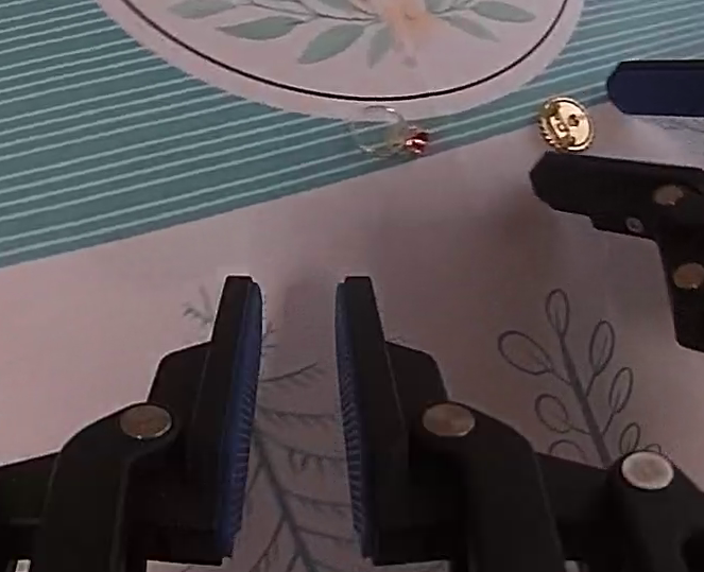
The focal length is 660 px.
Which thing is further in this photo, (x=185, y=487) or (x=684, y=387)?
(x=684, y=387)

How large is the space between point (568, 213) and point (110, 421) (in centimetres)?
14.8

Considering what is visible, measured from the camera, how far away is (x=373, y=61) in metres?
0.18

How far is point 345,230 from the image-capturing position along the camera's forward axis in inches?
6.70

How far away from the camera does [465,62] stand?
0.19 m

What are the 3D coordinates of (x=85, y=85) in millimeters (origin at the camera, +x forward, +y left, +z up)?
(161, 73, 53)

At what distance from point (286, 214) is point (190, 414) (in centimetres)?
8.6

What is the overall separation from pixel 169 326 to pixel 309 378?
0.118 ft

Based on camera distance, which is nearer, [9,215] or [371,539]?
[371,539]

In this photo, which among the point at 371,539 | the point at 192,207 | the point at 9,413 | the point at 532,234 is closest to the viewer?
the point at 371,539

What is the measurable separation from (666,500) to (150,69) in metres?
0.16

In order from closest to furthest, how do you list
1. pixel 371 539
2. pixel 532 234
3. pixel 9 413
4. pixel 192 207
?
pixel 371 539 < pixel 9 413 < pixel 192 207 < pixel 532 234

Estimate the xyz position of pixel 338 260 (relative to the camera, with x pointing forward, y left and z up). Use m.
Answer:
(0.168, 0.004, 0.007)

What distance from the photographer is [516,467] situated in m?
0.08

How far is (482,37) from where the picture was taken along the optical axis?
0.20 metres

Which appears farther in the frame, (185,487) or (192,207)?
(192,207)

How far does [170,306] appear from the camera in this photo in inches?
6.09

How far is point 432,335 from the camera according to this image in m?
0.17

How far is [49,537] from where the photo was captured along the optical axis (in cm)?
6.3

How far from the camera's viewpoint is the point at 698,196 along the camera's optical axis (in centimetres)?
13.6

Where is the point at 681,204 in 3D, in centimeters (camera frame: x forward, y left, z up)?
(13.8, -7.7, 1.5)

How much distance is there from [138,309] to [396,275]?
2.59 inches

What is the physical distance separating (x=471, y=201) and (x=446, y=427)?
108 millimetres
